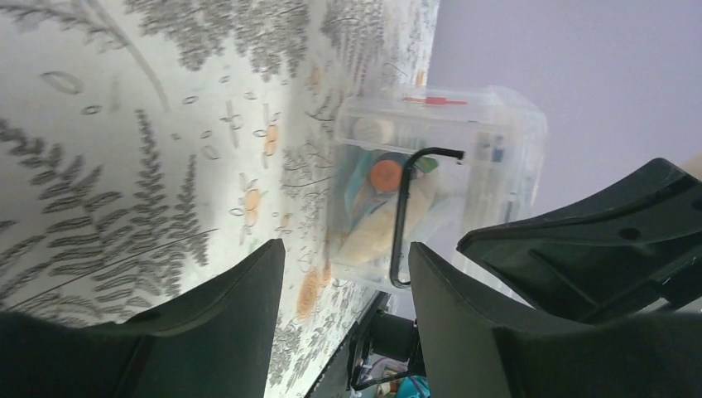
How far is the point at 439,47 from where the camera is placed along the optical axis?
74.2 cm

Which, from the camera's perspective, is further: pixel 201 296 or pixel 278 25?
pixel 278 25

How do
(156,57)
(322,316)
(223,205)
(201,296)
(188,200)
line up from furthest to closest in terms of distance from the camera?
(322,316), (223,205), (188,200), (156,57), (201,296)

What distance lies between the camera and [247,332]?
0.096m

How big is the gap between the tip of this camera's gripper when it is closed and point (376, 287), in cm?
16.3

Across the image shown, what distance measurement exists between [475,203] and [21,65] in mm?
222

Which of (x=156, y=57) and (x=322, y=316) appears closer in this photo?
(x=156, y=57)

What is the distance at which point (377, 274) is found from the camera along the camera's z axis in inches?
11.63

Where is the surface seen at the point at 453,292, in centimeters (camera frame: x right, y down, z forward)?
(2.5, 2.3, 9.0)

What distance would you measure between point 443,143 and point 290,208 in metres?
0.110

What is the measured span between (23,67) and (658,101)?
872mm

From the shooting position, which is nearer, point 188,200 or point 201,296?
point 201,296

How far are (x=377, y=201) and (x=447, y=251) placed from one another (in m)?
0.068

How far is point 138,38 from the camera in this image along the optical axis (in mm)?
106

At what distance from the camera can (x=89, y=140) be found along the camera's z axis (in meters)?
0.097

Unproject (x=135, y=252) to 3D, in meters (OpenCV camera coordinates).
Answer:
(-0.073, 0.017, 0.119)

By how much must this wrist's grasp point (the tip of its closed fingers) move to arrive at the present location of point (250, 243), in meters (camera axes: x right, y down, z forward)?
(-0.052, 0.002, 0.038)

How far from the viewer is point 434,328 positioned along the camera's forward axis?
0.338 feet

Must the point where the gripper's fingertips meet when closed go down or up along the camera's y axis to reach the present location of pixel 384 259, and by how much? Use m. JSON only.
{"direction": "down", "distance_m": 0.028}

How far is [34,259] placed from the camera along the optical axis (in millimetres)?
90

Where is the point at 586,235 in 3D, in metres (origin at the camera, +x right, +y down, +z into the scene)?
(0.122, 0.017, 0.184)

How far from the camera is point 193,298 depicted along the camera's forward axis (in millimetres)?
86

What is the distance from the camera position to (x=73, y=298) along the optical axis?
10.1 cm

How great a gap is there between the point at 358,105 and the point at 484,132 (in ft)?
0.318

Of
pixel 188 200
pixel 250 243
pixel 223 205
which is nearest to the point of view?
pixel 188 200

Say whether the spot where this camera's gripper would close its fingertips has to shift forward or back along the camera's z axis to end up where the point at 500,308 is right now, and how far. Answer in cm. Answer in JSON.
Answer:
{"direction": "back", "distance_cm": 7.0}

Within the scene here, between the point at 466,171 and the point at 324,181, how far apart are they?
104 millimetres
